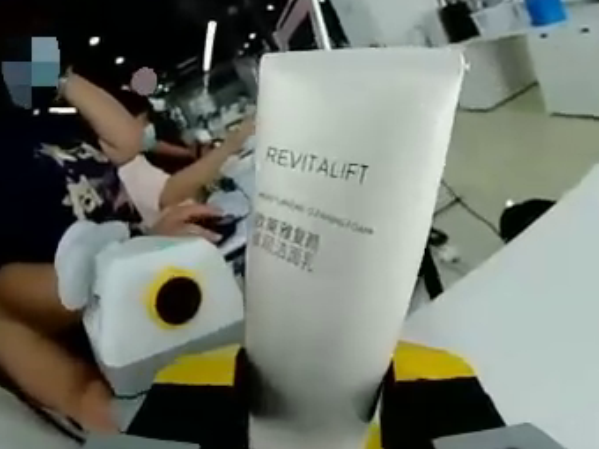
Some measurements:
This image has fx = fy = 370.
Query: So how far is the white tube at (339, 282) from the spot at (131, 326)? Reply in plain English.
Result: The white tube at (339, 282) and the spot at (131, 326) sit about 4.2 inches from each other.
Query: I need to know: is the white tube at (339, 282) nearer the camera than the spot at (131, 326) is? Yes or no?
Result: yes
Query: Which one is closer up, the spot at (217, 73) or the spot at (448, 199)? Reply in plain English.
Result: Depth-wise, of the spot at (217, 73) and the spot at (448, 199), the nearer is the spot at (448, 199).
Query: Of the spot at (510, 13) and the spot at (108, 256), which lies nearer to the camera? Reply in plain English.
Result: Depth-wise, of the spot at (510, 13) and the spot at (108, 256), the nearer is the spot at (108, 256).
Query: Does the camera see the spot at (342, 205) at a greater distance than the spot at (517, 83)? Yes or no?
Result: no
